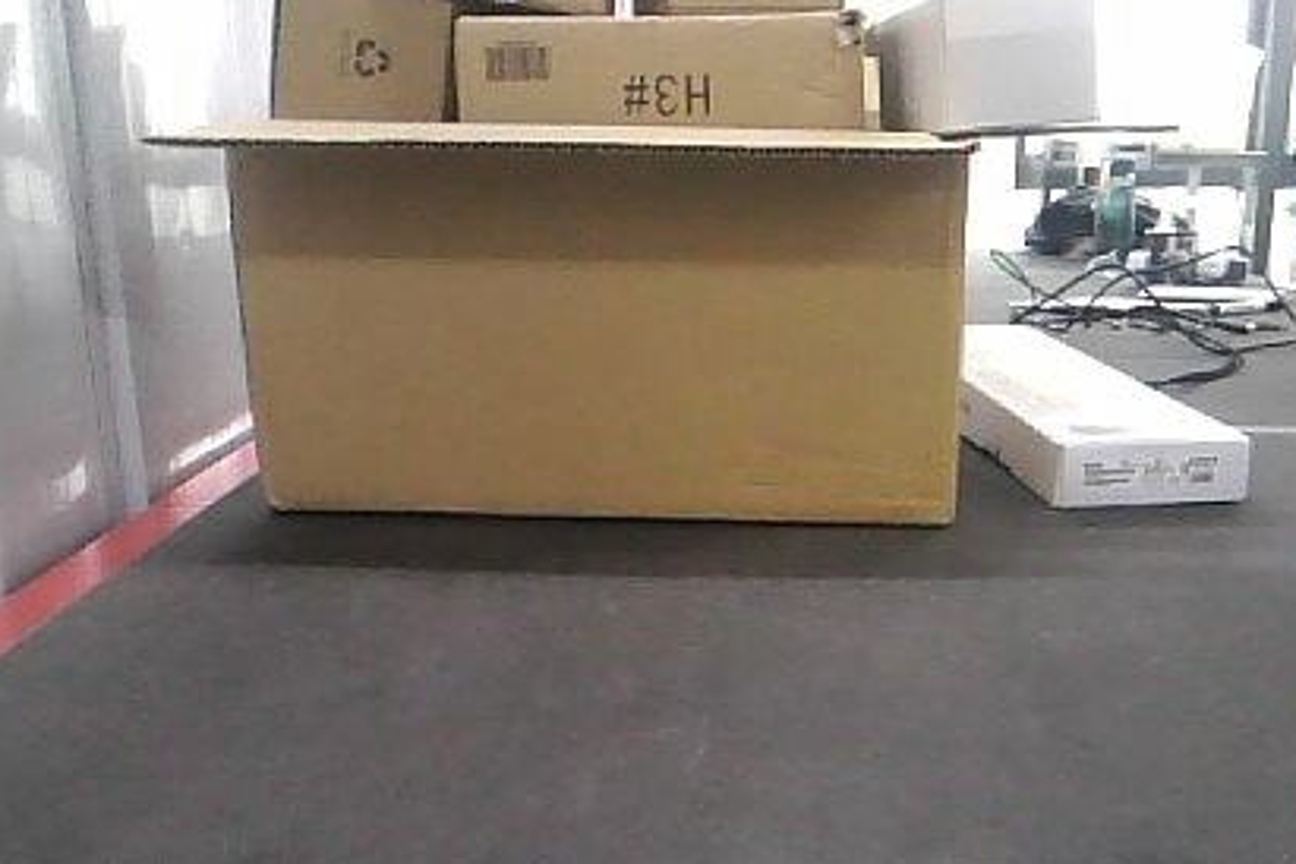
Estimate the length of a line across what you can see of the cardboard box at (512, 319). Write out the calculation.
Physical size ≈ 43.6 cm
Endpoints: (243, 314), (959, 329)
Size in the image = √((959 - 243)² + (329 - 314)²) = 716 px
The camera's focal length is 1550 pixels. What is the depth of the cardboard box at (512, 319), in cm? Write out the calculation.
Distance from the camera = focal length × physical size / size in the image = 1550 × 43.6 / 716 = 94.4 cm
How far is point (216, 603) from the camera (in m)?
0.83
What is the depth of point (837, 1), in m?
0.97
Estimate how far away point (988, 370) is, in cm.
129.4
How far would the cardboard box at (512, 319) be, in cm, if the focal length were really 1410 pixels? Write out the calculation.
Distance from the camera = focal length × physical size / size in the image = 1410 × 43.6 / 716 = 85.9 cm
